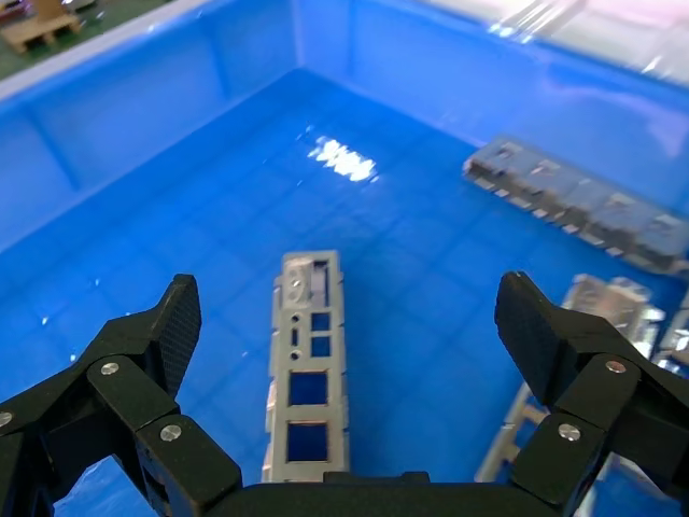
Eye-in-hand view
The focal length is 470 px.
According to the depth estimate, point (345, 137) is 12.5 inches from the camera.
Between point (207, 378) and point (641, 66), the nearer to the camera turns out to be point (207, 378).
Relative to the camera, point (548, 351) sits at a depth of 5.0 inches.
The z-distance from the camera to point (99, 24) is 110.3 inches.
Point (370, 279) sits 9.6 inches from the camera.
